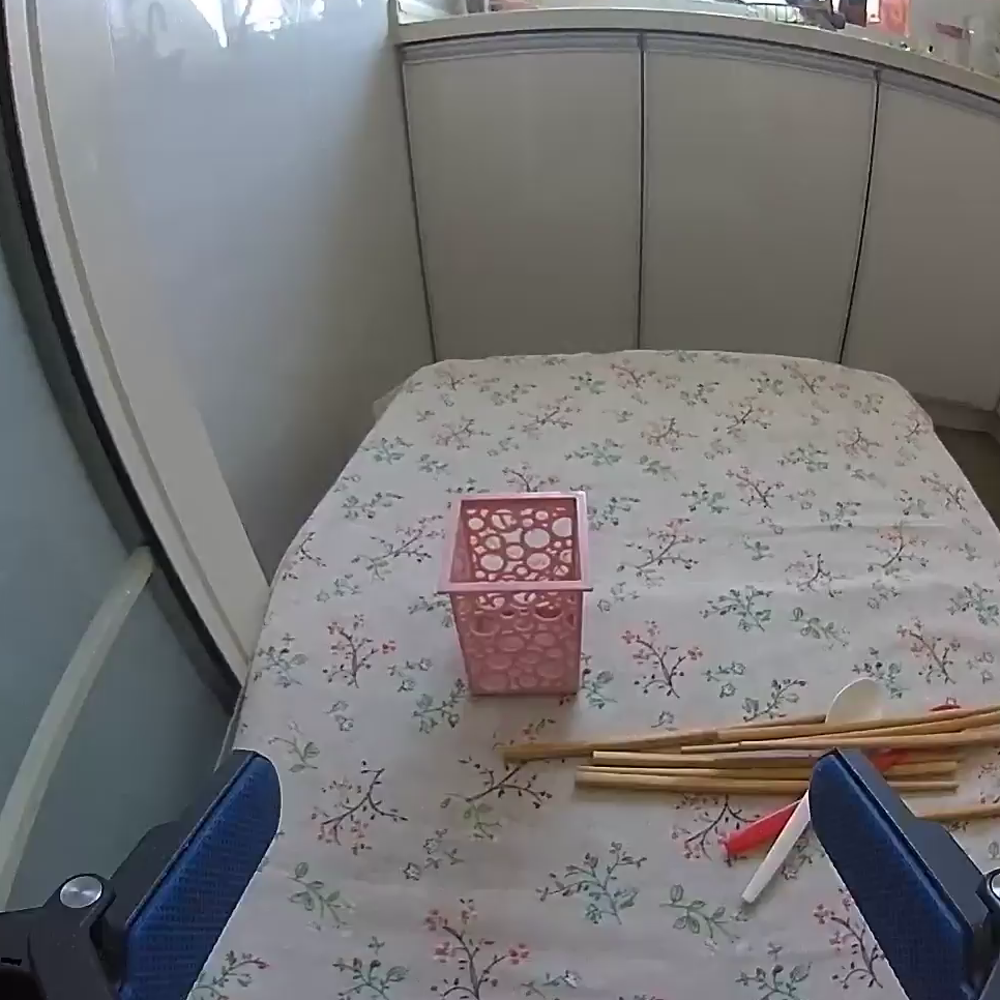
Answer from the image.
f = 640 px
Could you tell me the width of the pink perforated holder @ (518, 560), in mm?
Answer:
69
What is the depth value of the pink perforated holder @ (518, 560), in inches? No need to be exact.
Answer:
16
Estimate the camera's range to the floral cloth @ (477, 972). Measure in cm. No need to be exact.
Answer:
27
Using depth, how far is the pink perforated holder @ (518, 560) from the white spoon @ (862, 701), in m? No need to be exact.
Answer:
0.24
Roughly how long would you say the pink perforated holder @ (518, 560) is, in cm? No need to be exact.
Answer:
12
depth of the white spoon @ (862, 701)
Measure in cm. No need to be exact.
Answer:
37
